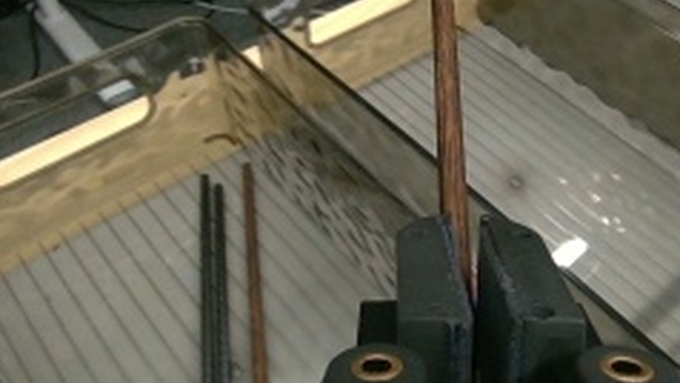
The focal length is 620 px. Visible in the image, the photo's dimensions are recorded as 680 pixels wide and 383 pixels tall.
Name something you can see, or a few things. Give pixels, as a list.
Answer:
- chopstick (452, 72)

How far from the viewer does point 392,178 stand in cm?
26.8

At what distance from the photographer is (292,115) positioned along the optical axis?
272mm

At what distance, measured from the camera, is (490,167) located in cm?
33.6

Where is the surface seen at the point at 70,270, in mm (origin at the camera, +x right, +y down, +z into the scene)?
(-125, 37, 304)

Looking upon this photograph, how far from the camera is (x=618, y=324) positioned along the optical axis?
0.629 feet

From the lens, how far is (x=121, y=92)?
0.305m

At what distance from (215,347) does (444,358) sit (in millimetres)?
213

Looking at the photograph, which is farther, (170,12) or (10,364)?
(170,12)

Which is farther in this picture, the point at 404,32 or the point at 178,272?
the point at 404,32

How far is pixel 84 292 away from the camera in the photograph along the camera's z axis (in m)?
0.296

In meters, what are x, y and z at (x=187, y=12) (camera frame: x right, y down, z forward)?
(-0.364, -0.431, 1.582)

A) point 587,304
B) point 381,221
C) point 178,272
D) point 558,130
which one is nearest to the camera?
point 587,304

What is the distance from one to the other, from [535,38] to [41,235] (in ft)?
0.971

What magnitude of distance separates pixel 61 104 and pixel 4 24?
1465mm

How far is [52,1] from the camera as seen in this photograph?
150.9cm

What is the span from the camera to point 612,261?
0.293 metres

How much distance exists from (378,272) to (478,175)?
0.090 meters
